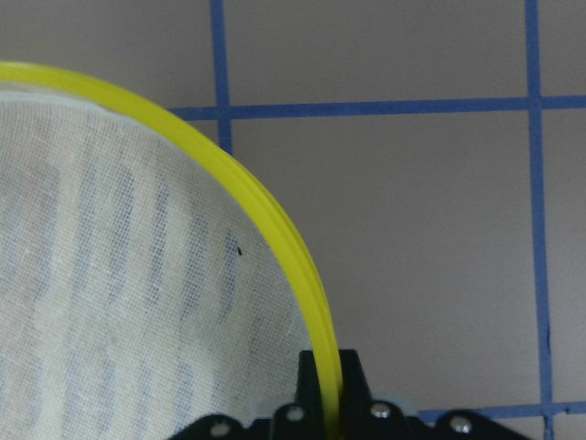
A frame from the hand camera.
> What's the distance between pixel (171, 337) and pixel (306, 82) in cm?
~21.8 cm
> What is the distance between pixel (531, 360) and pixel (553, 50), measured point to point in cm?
~23.6 cm
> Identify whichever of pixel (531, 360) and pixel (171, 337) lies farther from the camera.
pixel (531, 360)
